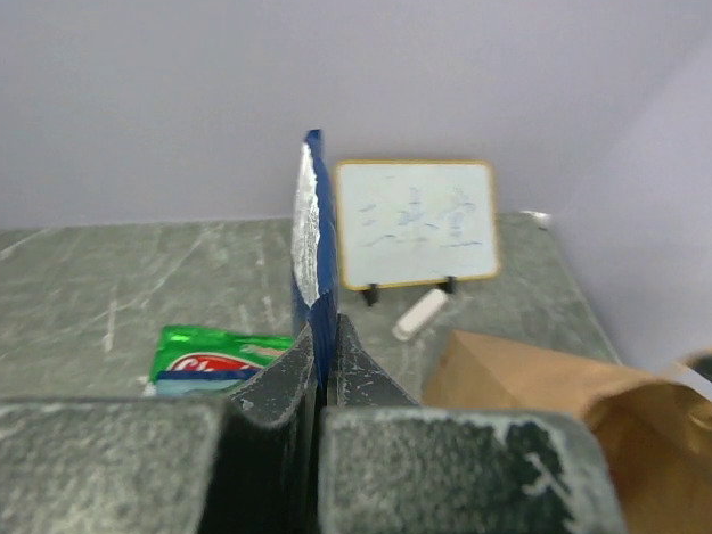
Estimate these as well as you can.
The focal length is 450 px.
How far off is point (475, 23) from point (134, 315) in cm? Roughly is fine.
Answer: 61 cm
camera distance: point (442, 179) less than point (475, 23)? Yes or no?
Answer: No
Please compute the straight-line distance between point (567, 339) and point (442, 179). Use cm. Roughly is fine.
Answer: 37 cm
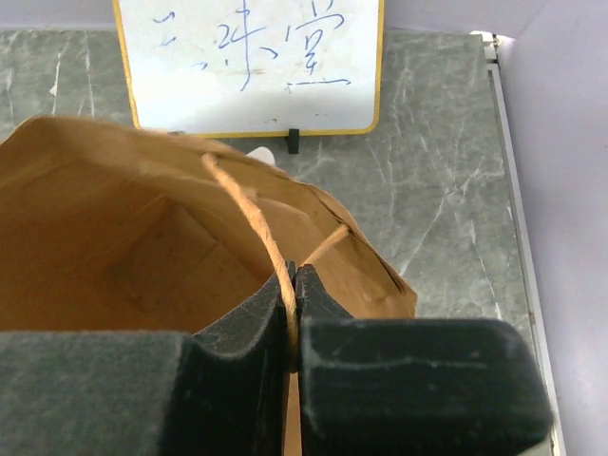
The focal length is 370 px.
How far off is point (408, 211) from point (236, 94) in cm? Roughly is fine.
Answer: 26 cm
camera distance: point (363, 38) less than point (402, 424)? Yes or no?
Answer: No
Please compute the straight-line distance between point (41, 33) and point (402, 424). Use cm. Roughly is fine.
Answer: 66 cm
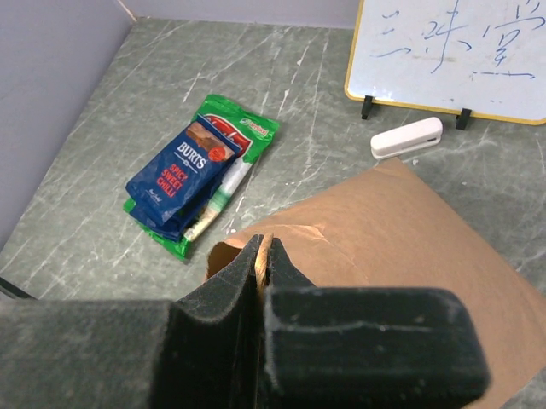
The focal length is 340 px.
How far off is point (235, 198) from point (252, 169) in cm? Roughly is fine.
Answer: 6 cm
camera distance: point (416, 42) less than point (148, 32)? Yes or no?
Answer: Yes
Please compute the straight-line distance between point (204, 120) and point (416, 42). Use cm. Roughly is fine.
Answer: 38 cm
